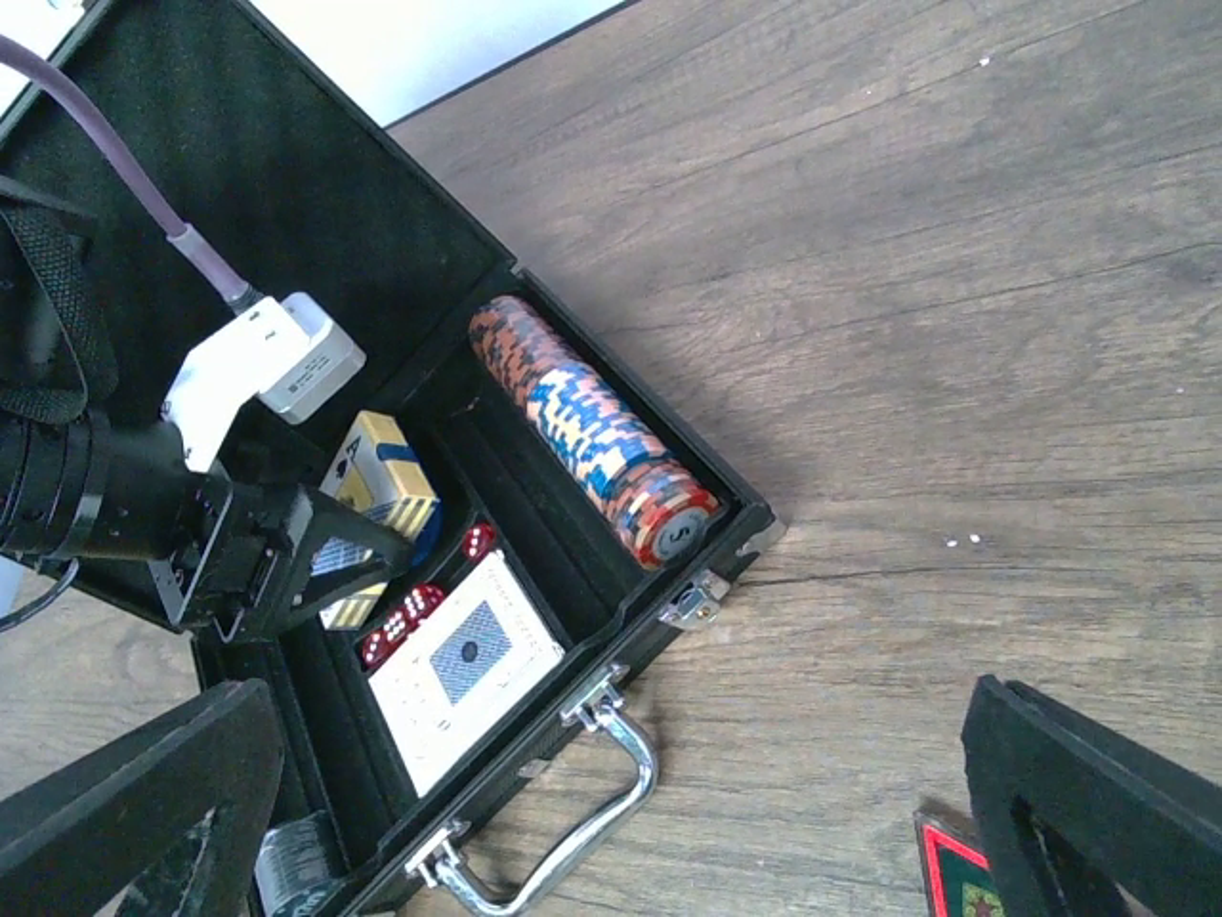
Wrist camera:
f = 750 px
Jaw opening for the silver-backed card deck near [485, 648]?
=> 8.9cm or so.
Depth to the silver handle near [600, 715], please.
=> It's roughly 28.9cm from the lens.
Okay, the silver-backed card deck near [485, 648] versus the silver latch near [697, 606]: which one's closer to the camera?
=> Closer: the silver latch
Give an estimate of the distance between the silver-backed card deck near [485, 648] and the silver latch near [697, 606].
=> I'd say 10.2cm.
